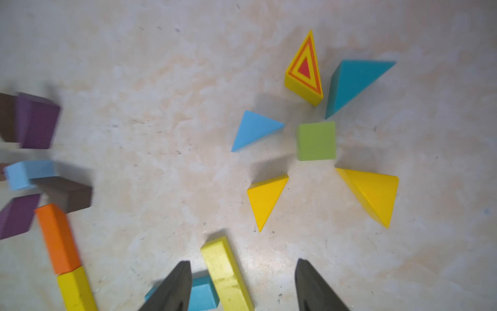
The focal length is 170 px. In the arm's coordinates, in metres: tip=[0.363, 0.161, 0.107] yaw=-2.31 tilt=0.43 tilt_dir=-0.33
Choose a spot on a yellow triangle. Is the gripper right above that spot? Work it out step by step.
Yellow triangle: pixel (265, 200)
Going straight down, the gripper lands at: (259, 217)
Error right in the picture ~ 0.006 m
Error up in the picture ~ 0.016 m
Picture right, in the arm's axes = (cos(yaw), sin(yaw)) = (cos(-2.31), sin(-2.31)) = (-0.674, -0.739)
Picture up, in the arm's axes = (-sin(yaw), cos(yaw)) = (0.739, -0.674)
Move = error right * picture right + error up * picture up = 0.006 * (-0.674, -0.739) + 0.016 * (0.739, -0.674) = (0.008, -0.015) m
New position = tip + move = (0.363, 0.161) + (0.008, -0.015) = (0.371, 0.146) m
Length of the move = sqrt(0.008**2 + (-0.015)**2) = 0.017 m
Lined up (within 0.02 m)? 0.017 < 0.02, so yes
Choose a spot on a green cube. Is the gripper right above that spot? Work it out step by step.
Green cube: pixel (316, 140)
Going straight down, the gripper lands at: (259, 217)
Error right in the picture ~ 0.047 m
Error up in the picture ~ 0.067 m
Picture right, in the arm's axes = (cos(yaw), sin(yaw)) = (cos(-2.31), sin(-2.31)) = (-0.674, -0.739)
Picture up, in the arm's axes = (-sin(yaw), cos(yaw)) = (0.739, -0.674)
Move = error right * picture right + error up * picture up = 0.047 * (-0.674, -0.739) + 0.067 * (0.739, -0.674) = (0.018, -0.080) m
New position = tip + move = (0.363, 0.161) + (0.018, -0.080) = (0.381, 0.081) m
Length of the move = sqrt(0.018**2 + (-0.080)**2) = 0.082 m
Lined up (within 0.02 m)? 0.082 >= 0.02, so no
